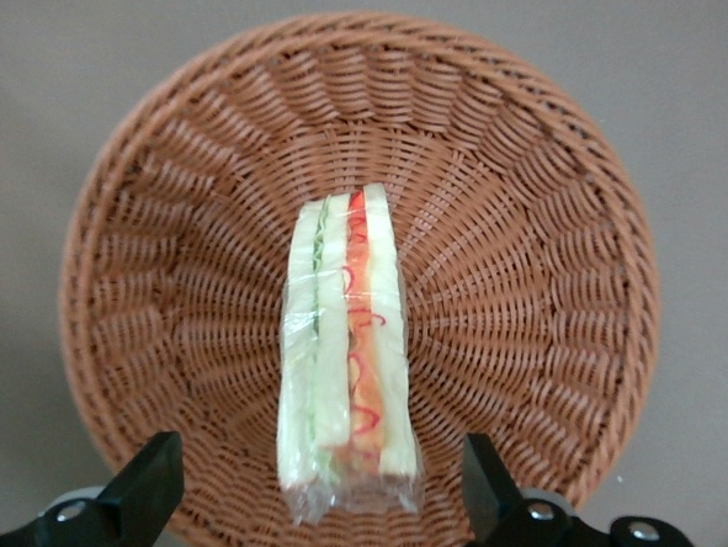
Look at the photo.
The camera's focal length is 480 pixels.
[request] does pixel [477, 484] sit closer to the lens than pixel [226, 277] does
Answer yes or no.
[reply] yes
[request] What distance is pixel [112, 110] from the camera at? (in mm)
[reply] 278 mm
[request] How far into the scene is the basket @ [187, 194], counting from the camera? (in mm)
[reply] 258 mm
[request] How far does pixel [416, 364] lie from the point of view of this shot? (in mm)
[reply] 284 mm
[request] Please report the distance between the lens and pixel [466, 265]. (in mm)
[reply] 276 mm
